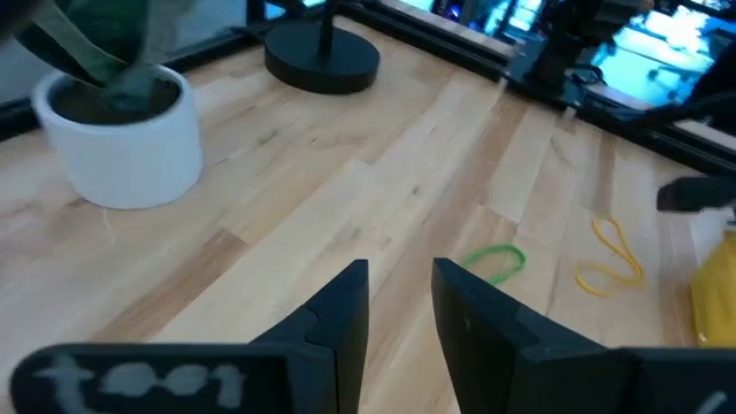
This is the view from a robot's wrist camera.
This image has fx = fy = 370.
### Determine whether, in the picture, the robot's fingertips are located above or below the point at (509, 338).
The robot's fingertips appear above the point at (509, 338) in the picture.

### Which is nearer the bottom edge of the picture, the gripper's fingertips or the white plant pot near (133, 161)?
The gripper's fingertips are closer to the bottom edge than the white plant pot near (133, 161).

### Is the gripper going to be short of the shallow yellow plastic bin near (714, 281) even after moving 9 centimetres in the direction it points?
Yes

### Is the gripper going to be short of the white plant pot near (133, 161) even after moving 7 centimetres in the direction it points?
Yes

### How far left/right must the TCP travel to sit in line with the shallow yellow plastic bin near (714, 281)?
28.3 centimetres to the right or so.

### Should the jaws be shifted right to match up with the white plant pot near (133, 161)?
No

